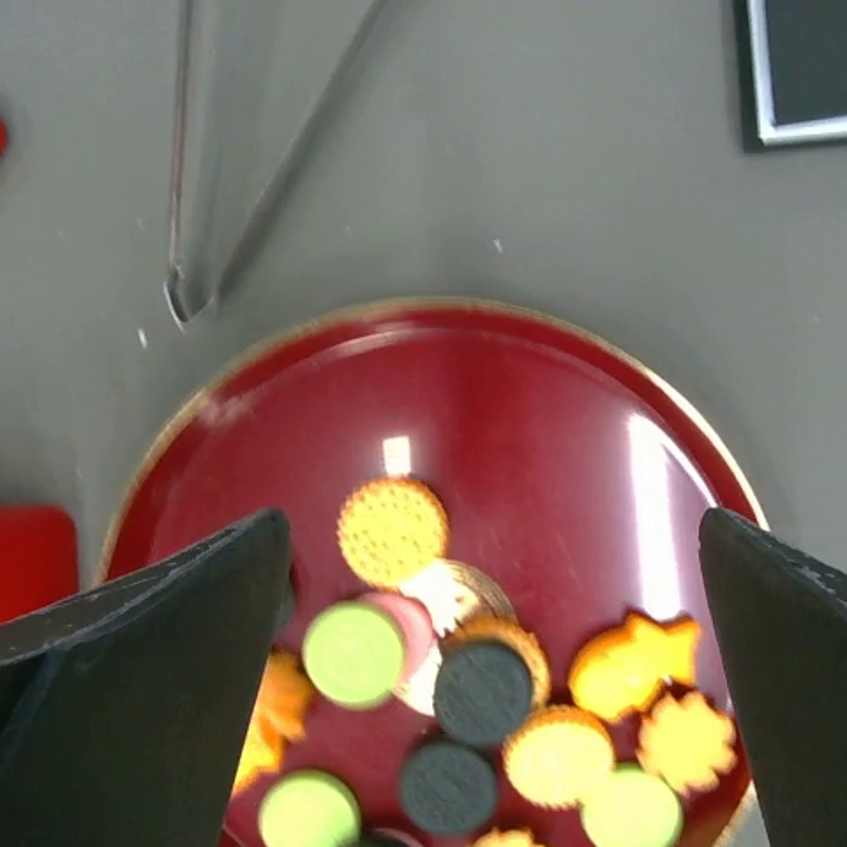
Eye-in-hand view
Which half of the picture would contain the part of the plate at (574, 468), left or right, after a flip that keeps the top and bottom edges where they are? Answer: Left.
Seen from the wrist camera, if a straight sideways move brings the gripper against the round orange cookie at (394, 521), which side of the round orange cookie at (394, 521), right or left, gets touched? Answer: Right.
